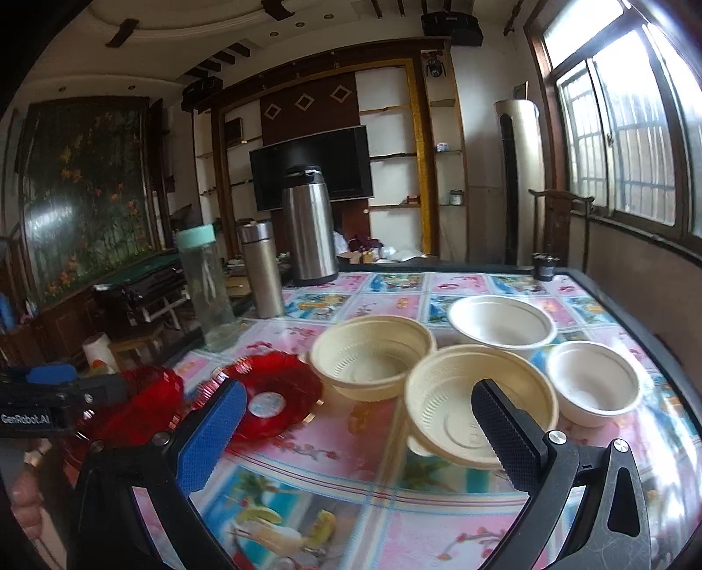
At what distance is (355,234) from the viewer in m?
2.590

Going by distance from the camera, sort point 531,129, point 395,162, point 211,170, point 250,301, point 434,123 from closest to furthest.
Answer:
point 250,301
point 531,129
point 434,123
point 395,162
point 211,170

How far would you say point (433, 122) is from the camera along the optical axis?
1922mm

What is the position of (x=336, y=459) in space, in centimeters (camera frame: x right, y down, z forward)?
(-2.0, 14.3, 21.4)

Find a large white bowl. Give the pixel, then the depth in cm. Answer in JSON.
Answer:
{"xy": [500, 324], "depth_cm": 36.1}

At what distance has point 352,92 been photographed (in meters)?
2.013

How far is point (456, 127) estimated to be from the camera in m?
1.875

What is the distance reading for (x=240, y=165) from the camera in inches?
101.01

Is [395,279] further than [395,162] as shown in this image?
No

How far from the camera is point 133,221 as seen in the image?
2.301 m

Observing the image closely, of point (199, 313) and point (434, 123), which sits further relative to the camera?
point (434, 123)

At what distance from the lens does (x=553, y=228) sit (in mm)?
1329

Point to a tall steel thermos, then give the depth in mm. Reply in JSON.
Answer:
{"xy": [307, 228], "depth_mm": 641}

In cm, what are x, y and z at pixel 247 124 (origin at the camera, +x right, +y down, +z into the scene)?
(-123.8, -198.4, 235.7)

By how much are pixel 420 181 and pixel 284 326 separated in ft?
7.082

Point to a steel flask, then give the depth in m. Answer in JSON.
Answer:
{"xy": [261, 272], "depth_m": 0.491}

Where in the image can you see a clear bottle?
(206, 285)

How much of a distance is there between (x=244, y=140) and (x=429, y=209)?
2.156 meters

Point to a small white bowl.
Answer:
(592, 381)

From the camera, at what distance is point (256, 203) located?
2711mm

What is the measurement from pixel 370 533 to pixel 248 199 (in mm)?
3147

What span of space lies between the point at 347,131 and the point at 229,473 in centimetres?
254.4
